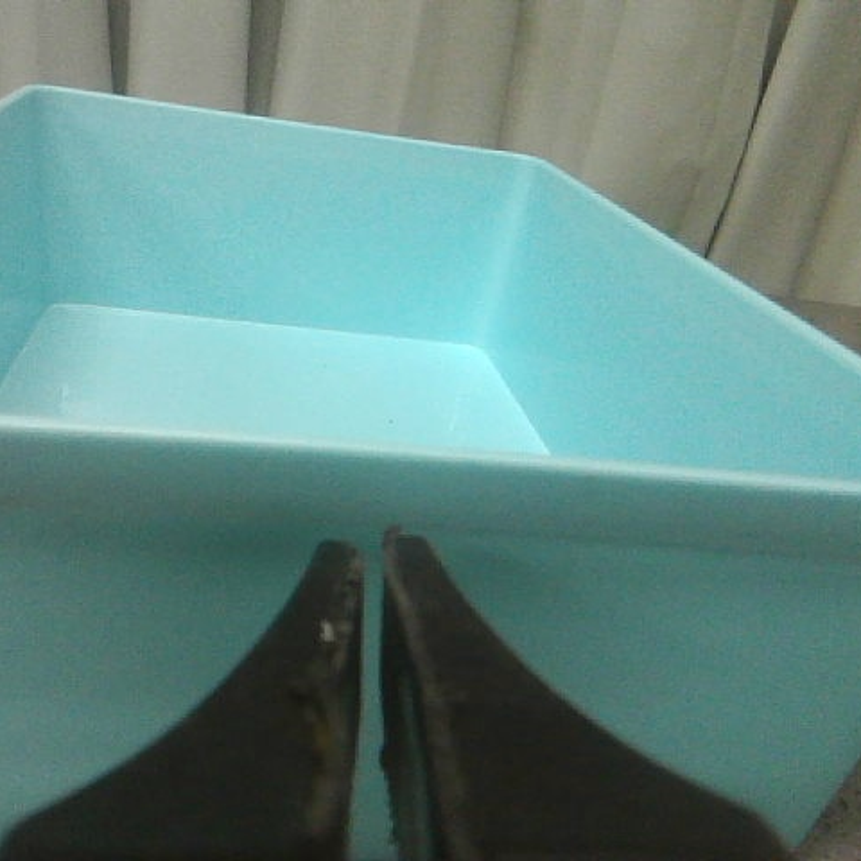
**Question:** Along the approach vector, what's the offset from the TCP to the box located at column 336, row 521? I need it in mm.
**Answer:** 28 millimetres

